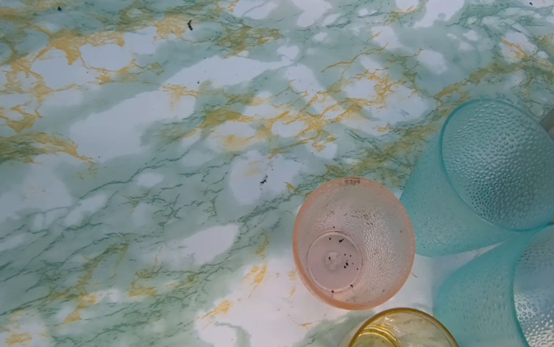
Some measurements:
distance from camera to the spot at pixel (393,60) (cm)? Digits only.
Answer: 33.9
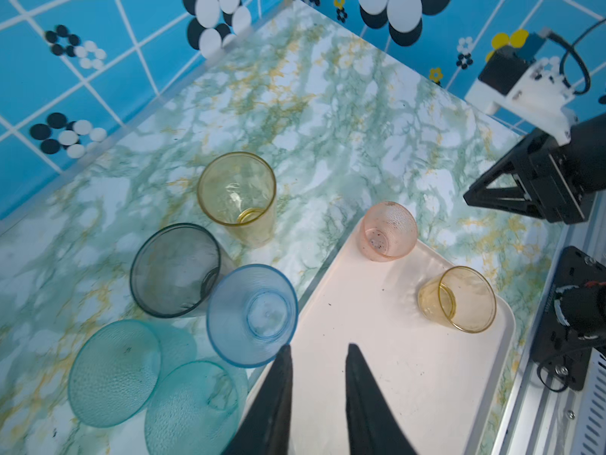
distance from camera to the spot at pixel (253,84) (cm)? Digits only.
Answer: 49.3
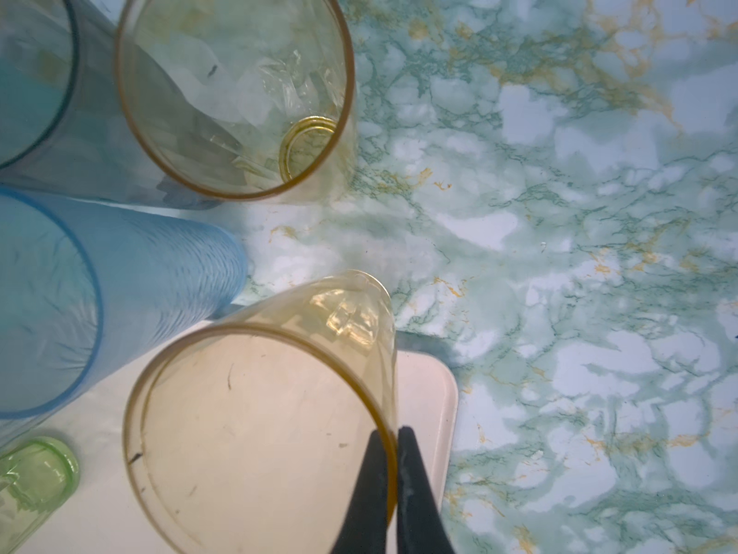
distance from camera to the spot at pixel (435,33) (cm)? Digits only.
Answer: 23.1
